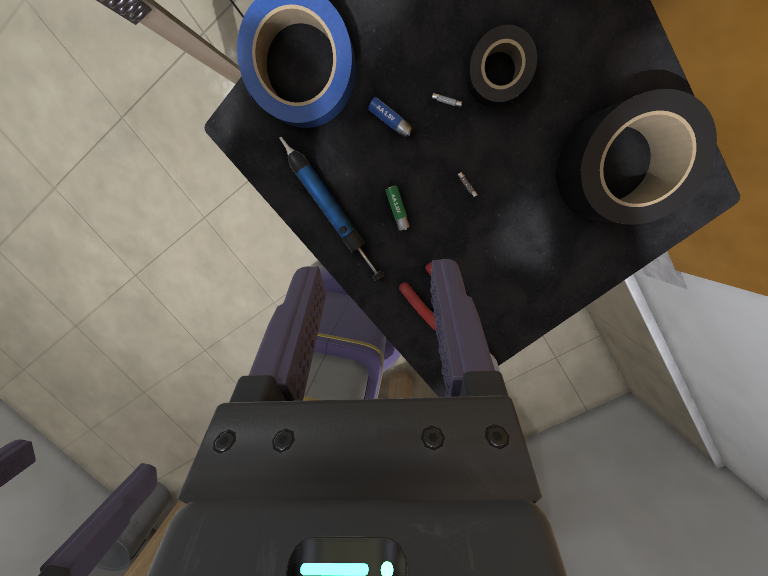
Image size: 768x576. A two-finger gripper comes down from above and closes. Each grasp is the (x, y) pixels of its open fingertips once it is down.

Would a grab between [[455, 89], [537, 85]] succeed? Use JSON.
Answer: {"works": true}

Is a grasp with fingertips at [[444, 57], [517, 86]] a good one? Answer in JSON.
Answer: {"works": false, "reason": "finger_hits_object"}

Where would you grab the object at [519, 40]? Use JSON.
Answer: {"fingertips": [[466, 41], [527, 100]]}

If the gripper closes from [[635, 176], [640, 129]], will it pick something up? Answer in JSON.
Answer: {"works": false, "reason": "too_narrow"}

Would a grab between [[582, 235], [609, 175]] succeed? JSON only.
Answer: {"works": true}

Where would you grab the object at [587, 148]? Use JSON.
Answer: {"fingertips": [[626, 137], [631, 86]]}

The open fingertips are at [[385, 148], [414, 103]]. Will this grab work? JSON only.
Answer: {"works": true}

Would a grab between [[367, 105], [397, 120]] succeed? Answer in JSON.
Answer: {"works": false, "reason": "finger_hits_object"}

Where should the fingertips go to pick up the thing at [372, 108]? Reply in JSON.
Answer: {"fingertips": [[381, 135], [401, 104]]}

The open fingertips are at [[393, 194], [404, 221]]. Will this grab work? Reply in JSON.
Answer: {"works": false, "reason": "too_narrow"}

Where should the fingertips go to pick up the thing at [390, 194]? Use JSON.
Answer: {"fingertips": [[383, 213], [412, 203]]}

